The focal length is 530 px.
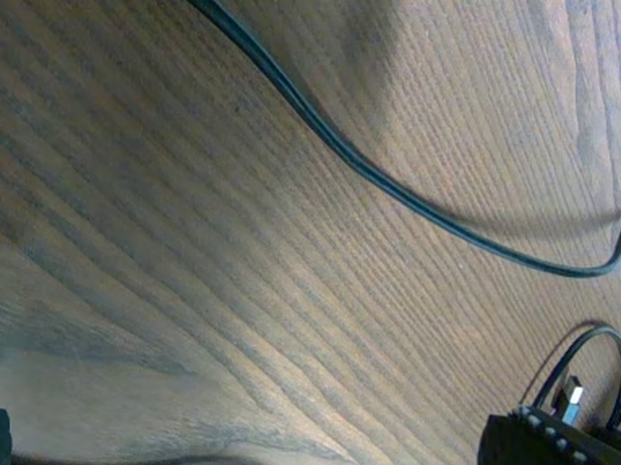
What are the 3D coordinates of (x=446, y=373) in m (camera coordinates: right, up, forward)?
(0.065, -0.068, 0.261)

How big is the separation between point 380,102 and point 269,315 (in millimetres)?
80

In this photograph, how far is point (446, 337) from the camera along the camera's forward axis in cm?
25.1

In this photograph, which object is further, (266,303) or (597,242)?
(597,242)

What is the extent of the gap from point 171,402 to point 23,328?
5.6cm

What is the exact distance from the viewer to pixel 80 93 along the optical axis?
0.12 m

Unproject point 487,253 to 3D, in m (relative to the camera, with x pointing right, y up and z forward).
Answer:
(0.079, -0.010, 0.248)

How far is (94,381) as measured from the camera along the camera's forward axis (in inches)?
5.73

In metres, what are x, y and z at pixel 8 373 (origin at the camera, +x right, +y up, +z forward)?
(-0.080, -0.037, 0.129)

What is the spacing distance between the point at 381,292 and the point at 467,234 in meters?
0.05

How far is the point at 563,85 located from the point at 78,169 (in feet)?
0.67

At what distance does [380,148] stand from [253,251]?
0.188ft

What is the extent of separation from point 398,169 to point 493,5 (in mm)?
67

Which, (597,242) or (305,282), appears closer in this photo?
(305,282)

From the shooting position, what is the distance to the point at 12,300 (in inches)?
4.90

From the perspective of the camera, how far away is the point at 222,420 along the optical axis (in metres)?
0.18

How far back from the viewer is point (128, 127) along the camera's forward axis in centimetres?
13.0

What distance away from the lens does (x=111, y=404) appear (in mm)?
151

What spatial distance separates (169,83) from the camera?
0.13m

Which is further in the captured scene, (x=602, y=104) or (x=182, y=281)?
(x=602, y=104)

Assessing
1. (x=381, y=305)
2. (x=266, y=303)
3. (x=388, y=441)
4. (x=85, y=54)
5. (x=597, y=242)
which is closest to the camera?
(x=85, y=54)

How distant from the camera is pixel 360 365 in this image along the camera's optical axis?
218 mm

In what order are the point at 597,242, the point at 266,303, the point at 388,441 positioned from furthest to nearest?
the point at 597,242
the point at 388,441
the point at 266,303
